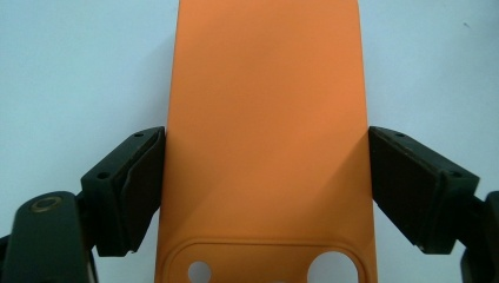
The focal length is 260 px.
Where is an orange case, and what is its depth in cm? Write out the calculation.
Pixel: (267, 203)
Opposite edges: (167, 141), (367, 141)
Size in pixels = 367 - 167 = 200 px
Actual size ≈ 6.9 cm
Depth = focal length * actual size / size in pixels = 260 * 6.9 / 200 = 9.0 cm
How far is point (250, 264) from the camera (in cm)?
8.0
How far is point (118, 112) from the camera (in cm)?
14.3
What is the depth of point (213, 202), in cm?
8.4
